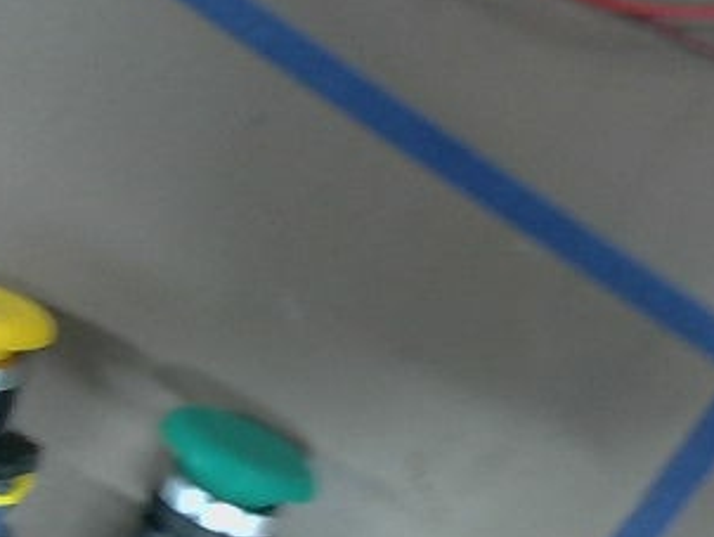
**What's the distance from my viewpoint to the surface at (282, 500) (centimeters)? Roughly is fine.**
24 centimetres

**More than 50 centimetres between the camera and the surface at (556, 188)? (Y/N)**
N

**Quick one: depth of the surface at (367, 183) (centimeters)? Roughly is fine.**
26 centimetres

**Camera distance of the surface at (641, 303) (centimeters)? Roughly is fine.**
26 centimetres

**What distance is the surface at (24, 43) from the camera at (centimeters)? Roughly is fine.**
26 centimetres

**Judge whether the surface at (83, 55) lies more than 10 centimetres away from the camera. (Y/N)**
Y

**Report the depth value at the surface at (521, 36). Use centimeters. Roughly is fine.**
26 centimetres

**What is the direct line distance between the surface at (367, 183) and the surface at (83, 55) (centimeters)? Roughly is fine.**
7 centimetres

